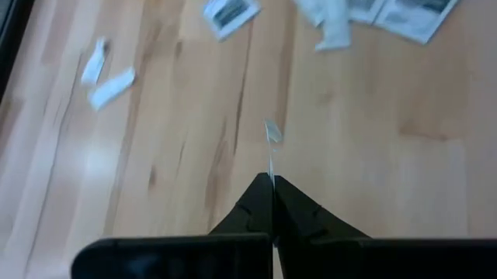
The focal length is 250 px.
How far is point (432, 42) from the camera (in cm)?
19.9
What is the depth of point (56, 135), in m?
0.301
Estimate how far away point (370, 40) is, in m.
0.215
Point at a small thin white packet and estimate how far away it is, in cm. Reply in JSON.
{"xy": [114, 86], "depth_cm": 29.0}
